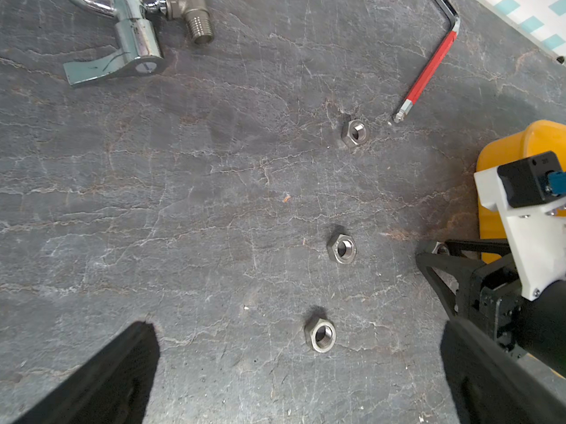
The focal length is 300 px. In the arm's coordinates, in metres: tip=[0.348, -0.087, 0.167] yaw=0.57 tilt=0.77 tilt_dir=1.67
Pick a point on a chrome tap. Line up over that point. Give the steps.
Chrome tap: pixel (176, 0)
Spot straight below the gripper: (214, 280)
Offset right in the picture ≈ -0.043 m
Offset up in the picture ≈ 0.201 m
Picture right, in the arm's axes = (cos(yaw), sin(yaw)) = (cos(0.57), sin(0.57)) = (0.842, 0.540)
Picture up, in the arm's axes = (-sin(yaw), cos(yaw)) = (-0.540, 0.842)
Move = offset right × picture right + offset up × picture up = -0.043 × (0.842, 0.540) + 0.201 × (-0.540, 0.842) = (-0.145, 0.146) m
New position = tip + move = (0.348, -0.087) + (-0.145, 0.146) = (0.203, 0.059) m
Length of the move = √((-0.145)² + 0.146²) = 0.206 m
Lined up already (within 0.02 m)? 0.206 ≥ 0.02, so no
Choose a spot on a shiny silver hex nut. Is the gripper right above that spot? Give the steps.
Shiny silver hex nut: pixel (354, 133)
Spot straight below the gripper: (214, 280)
Offset right in the picture ≈ 0.133 m
Offset up in the picture ≈ 0.127 m
Picture right, in the arm's axes = (cos(yaw), sin(yaw)) = (cos(0.57), sin(0.57)) = (0.842, 0.540)
Picture up, in the arm's axes = (-sin(yaw), cos(yaw)) = (-0.540, 0.842)
Move = offset right × picture right + offset up × picture up = 0.133 × (0.842, 0.540) + 0.127 × (-0.540, 0.842) = (0.043, 0.179) m
New position = tip + move = (0.348, -0.087) + (0.043, 0.179) = (0.391, 0.092) m
Length of the move = √(0.043² + 0.179²) = 0.184 m
Lined up (within 0.02 m)? 0.184 ≥ 0.02, so no
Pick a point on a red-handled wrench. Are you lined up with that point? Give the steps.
Red-handled wrench: pixel (444, 4)
Spot straight below the gripper: (214, 280)
Offset right in the picture ≈ 0.271 m
Offset up in the picture ≈ 0.305 m
Picture right, in the arm's axes = (cos(yaw), sin(yaw)) = (cos(0.57), sin(0.57)) = (0.842, 0.540)
Picture up, in the arm's axes = (-sin(yaw), cos(yaw)) = (-0.540, 0.842)
Move = offset right × picture right + offset up × picture up = 0.271 × (0.842, 0.540) + 0.305 × (-0.540, 0.842) = (0.063, 0.403) m
New position = tip + move = (0.348, -0.087) + (0.063, 0.403) = (0.411, 0.316) m
Length of the move = √(0.063² + 0.403²) = 0.408 m
Lined up (within 0.02 m)? 0.408 ≥ 0.02, so no
